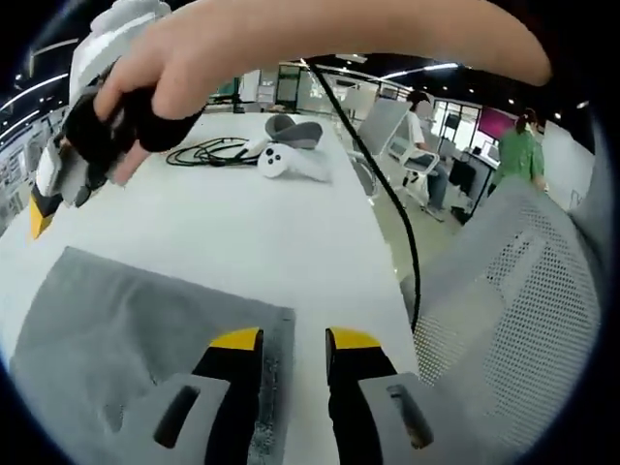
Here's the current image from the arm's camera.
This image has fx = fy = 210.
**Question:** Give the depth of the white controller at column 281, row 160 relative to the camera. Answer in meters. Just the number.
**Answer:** 0.339

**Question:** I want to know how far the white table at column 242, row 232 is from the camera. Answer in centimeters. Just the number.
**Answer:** 22.7

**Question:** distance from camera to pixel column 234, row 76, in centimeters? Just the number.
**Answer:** 6.4

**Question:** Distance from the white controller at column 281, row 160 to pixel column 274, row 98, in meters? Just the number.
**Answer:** 6.411

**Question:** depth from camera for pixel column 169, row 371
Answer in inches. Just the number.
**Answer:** 3.8

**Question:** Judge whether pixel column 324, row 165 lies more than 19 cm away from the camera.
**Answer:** Yes.

